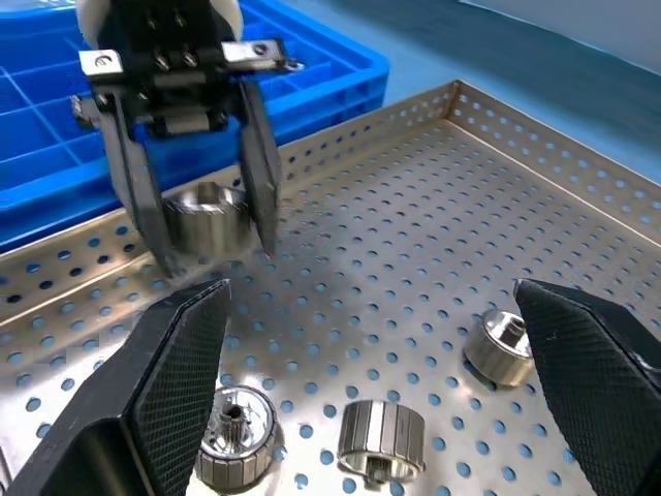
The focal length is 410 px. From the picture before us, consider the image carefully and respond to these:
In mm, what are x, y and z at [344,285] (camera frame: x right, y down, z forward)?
(11, 22, 249)

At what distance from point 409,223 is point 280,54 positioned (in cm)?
15.4

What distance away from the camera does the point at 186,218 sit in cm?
16.0

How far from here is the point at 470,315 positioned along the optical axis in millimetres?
244

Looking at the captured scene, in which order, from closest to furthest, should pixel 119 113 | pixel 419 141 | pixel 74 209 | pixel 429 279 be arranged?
pixel 119 113
pixel 74 209
pixel 429 279
pixel 419 141

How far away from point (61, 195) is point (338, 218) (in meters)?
0.166

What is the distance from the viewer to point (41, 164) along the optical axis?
0.812 ft

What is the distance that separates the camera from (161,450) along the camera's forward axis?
0.208 feet

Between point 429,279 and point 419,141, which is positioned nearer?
point 429,279

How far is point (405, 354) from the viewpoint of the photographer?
0.731 ft

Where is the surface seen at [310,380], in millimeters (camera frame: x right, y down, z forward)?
(-8, 67, 208)

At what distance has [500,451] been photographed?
0.636 ft

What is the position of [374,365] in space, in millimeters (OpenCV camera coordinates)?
(25, 61, 217)

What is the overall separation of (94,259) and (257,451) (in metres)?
0.142

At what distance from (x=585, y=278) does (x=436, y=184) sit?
0.407 ft

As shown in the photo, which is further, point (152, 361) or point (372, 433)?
point (372, 433)

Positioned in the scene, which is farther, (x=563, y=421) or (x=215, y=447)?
(x=215, y=447)

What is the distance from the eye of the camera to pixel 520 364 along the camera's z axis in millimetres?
202

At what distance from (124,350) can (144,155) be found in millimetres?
116

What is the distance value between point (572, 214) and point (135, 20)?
0.319 m

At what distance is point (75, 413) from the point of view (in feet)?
0.184

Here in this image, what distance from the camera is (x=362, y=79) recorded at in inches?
12.33

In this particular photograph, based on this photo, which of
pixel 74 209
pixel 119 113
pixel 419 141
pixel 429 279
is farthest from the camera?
pixel 419 141
